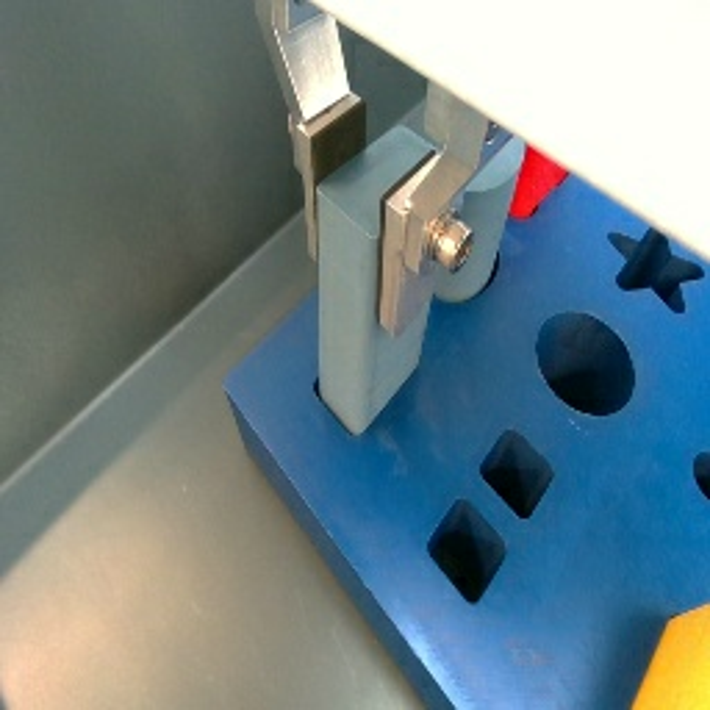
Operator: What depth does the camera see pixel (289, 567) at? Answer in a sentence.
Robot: Pixel (289, 567) is at a depth of 0.202m.
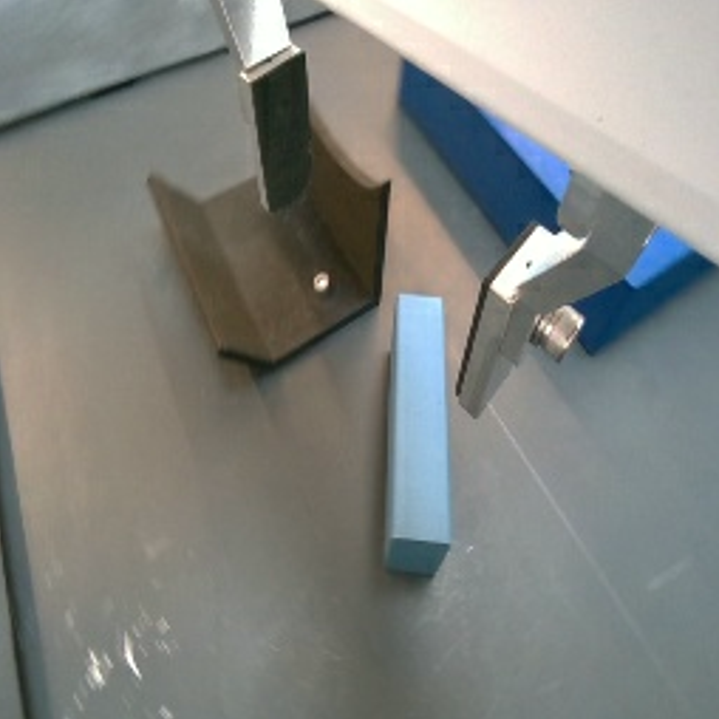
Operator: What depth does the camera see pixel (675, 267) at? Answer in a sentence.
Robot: Pixel (675, 267) is at a depth of 0.251m.
